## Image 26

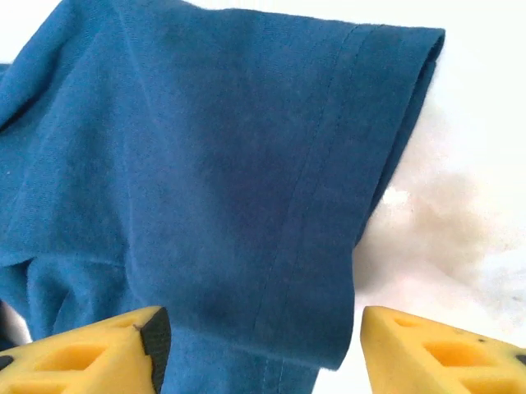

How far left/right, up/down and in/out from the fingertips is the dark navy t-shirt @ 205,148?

2.1 centimetres left, 3.9 centimetres up, 4.3 centimetres forward

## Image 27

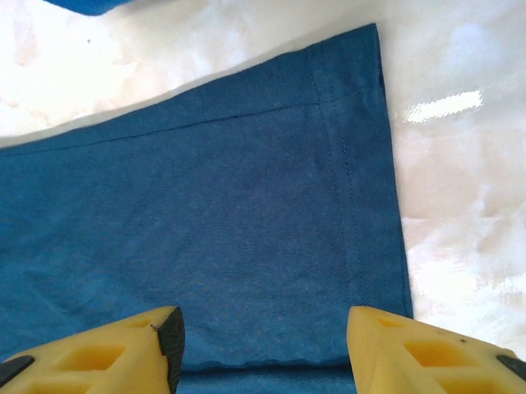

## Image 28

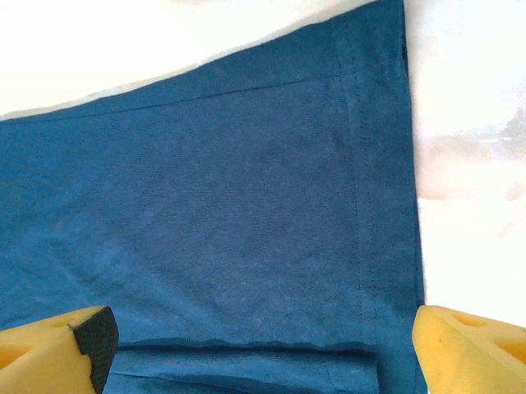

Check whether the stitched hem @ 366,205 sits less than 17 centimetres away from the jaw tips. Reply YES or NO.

YES

